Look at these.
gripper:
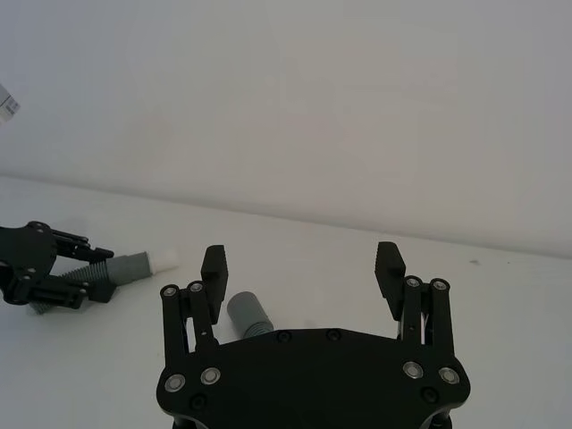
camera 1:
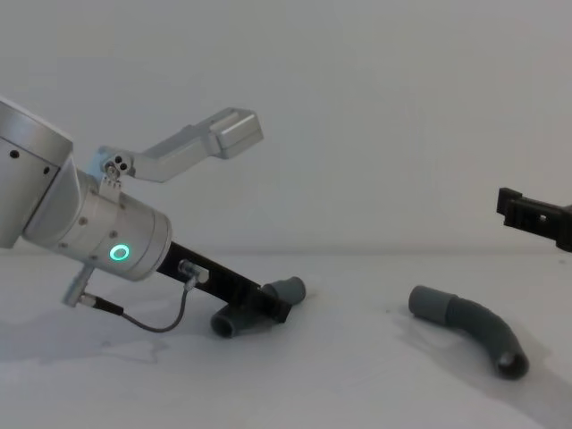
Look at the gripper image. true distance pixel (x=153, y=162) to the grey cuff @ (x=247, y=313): 12.6 in
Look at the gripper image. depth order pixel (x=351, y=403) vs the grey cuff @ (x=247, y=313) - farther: The grey cuff @ (x=247, y=313)
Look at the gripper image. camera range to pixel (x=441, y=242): 16.9 in
